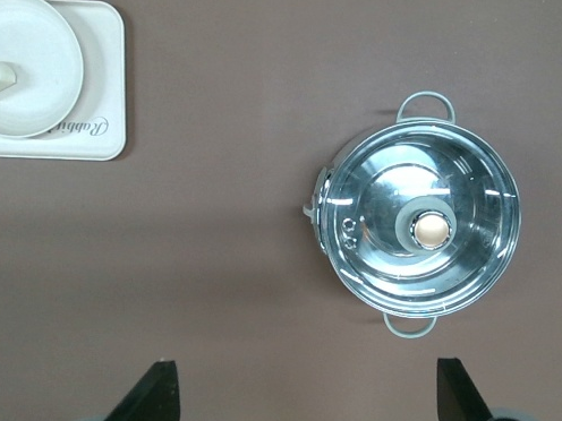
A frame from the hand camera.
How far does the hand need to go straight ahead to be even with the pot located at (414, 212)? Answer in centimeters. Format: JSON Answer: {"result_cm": 32.8}
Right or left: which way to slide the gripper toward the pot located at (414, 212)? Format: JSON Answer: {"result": "right"}
